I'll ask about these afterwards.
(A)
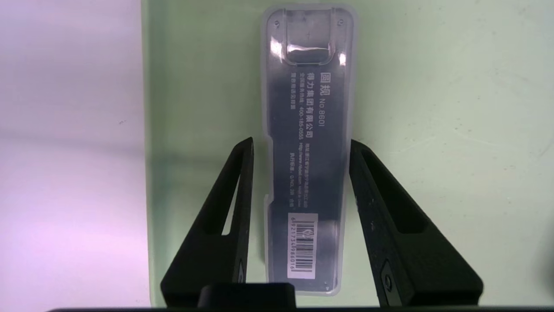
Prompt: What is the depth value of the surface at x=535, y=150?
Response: Roughly 10cm.

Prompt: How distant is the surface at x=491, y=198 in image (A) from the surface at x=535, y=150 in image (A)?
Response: It's about 2cm.

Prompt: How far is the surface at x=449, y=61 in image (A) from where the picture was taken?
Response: Somewhere near 10cm.

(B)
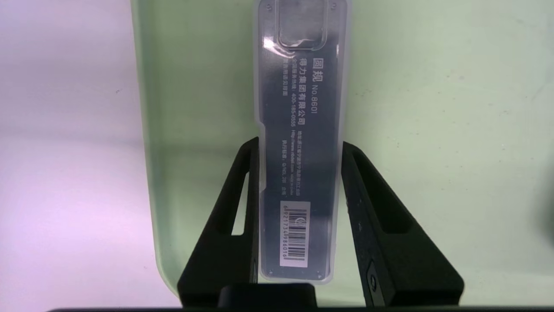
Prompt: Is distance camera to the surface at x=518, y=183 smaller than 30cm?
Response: Yes.

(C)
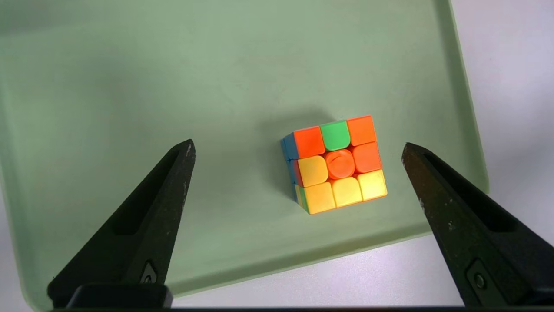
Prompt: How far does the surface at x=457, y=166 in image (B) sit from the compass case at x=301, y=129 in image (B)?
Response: They're about 8cm apart.

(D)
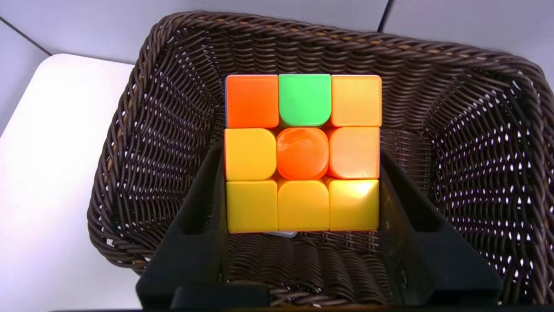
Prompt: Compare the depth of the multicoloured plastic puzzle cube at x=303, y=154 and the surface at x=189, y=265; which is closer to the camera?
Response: The surface at x=189, y=265 sits closer.

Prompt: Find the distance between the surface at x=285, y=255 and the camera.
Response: The camera is 23cm from the surface at x=285, y=255.

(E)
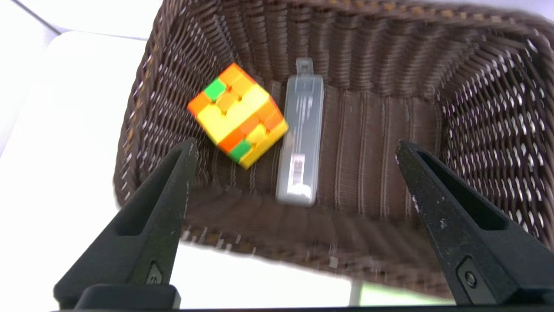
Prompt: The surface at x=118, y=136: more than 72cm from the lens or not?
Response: No.

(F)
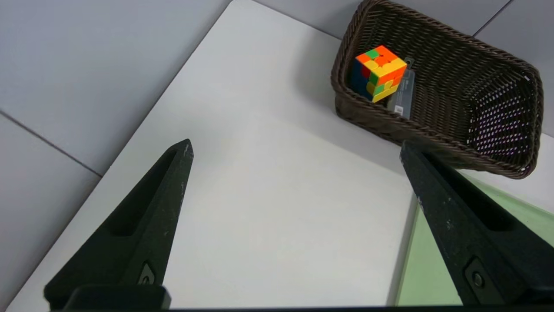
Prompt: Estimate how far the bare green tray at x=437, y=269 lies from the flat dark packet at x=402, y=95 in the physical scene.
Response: About 27cm.

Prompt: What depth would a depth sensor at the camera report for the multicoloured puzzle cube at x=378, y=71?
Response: I'd estimate 41cm.

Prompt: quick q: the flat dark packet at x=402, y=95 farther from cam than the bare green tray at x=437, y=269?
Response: Yes.

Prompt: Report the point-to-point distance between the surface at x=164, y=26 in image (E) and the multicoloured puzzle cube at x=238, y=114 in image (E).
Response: ~9cm

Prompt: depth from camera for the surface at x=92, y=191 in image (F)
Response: Around 39cm.

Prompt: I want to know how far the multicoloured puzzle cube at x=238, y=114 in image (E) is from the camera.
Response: Roughly 23cm from the viewpoint.

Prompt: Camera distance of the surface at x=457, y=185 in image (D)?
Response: It's 24cm away.

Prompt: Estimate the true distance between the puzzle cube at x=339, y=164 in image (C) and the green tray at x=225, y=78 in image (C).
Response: ~12cm

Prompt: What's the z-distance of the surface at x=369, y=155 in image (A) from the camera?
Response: Somewhere near 12cm.

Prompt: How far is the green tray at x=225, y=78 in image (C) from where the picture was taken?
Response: 23cm or so.

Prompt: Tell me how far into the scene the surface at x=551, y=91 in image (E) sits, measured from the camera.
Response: It's roughly 19cm from the lens.

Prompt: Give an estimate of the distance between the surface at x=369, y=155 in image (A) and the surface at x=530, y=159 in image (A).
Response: Around 6cm, point to point.

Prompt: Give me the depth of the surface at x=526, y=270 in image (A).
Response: I'd say 12cm.

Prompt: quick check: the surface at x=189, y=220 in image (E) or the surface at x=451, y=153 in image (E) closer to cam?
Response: The surface at x=189, y=220 in image (E) is nearer the lens.

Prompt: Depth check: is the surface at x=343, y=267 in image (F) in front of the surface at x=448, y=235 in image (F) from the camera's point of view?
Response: No.

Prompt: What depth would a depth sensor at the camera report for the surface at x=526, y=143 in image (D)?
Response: The camera is 19cm from the surface at x=526, y=143 in image (D).

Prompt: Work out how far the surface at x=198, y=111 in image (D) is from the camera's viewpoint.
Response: It's roughly 29cm from the lens.

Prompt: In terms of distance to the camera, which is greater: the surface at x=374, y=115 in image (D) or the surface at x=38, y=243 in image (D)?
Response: The surface at x=38, y=243 in image (D), it's more distant.

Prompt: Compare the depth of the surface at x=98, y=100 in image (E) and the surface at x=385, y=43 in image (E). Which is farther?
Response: The surface at x=98, y=100 in image (E) is deeper.

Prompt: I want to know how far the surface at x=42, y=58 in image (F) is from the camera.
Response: I'd say 23cm.

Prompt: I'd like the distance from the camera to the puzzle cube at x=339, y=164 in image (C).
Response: It's about 18cm away.

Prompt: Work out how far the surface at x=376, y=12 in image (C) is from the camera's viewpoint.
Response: Somewhere near 25cm.

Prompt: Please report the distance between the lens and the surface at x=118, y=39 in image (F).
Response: Somewhere near 31cm.

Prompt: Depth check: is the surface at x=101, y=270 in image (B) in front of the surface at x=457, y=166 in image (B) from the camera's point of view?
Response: No.

